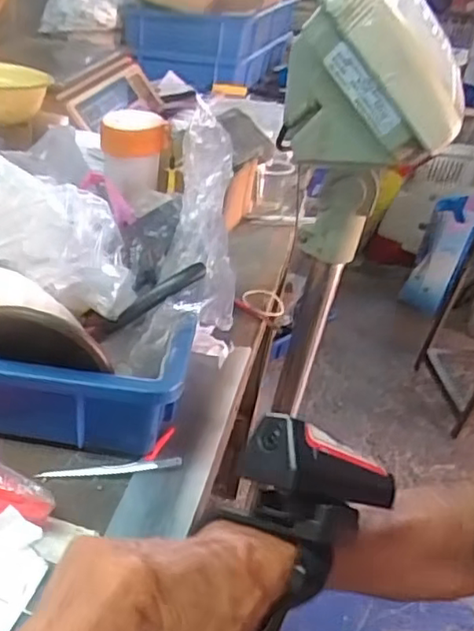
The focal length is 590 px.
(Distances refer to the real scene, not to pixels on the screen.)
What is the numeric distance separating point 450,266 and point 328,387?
0.527 meters

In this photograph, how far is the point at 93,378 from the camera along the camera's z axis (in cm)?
38.9

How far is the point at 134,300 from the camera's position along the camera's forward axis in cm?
50.7

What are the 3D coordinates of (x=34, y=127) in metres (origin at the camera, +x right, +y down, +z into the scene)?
(-0.293, -0.256, 0.894)

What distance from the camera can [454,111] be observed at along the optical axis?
1.925ft

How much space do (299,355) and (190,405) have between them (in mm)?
334

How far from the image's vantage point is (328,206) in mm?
725

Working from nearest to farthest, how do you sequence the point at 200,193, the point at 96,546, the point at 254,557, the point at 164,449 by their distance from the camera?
the point at 96,546, the point at 254,557, the point at 164,449, the point at 200,193

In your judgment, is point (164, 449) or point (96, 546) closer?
point (96, 546)

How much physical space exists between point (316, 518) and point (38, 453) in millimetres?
273

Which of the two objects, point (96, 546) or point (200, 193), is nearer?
point (96, 546)

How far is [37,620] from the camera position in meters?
0.184

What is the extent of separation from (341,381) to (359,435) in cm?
21.6

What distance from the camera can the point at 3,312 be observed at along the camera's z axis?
1.202ft

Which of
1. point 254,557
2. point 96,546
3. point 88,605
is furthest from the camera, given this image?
point 254,557

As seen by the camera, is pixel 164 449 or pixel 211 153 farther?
pixel 211 153

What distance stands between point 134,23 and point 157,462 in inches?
45.76

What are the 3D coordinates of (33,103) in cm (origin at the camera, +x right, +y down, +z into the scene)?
(-28.1, -27.4, 85.6)

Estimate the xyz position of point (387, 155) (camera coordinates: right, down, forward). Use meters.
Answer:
(0.118, -0.123, 0.600)

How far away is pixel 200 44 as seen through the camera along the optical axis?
4.460ft

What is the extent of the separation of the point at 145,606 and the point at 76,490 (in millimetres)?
245

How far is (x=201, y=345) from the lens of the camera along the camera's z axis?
563 millimetres

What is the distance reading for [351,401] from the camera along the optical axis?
1.673 metres
